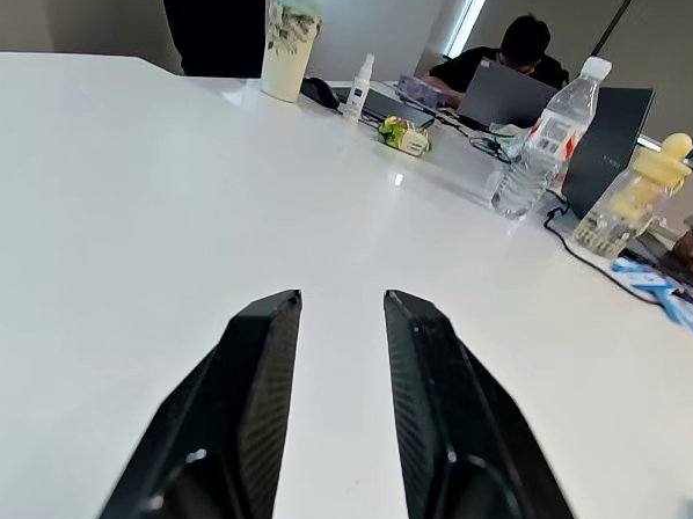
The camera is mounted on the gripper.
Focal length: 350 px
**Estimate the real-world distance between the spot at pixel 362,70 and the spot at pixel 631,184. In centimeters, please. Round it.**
48 cm

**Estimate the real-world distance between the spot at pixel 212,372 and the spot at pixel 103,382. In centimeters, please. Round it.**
13 cm

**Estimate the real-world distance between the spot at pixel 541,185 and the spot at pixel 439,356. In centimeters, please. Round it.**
55 cm

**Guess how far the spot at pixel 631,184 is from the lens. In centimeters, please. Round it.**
52 cm

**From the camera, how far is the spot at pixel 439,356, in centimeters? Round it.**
6 cm

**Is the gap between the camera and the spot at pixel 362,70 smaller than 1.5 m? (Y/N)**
Y

